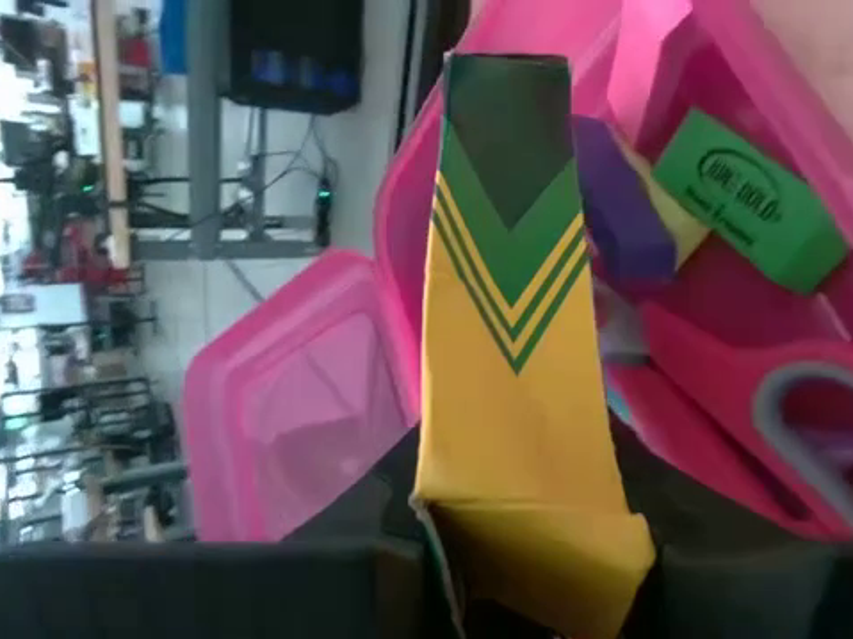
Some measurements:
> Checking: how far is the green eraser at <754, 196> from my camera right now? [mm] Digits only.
131
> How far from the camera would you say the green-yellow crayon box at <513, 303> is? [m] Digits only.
0.082
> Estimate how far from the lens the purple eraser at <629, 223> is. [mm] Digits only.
142
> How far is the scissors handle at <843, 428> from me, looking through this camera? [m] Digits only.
0.123
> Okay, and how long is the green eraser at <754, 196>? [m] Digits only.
0.048
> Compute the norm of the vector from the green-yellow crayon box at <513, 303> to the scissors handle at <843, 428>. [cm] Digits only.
8.9
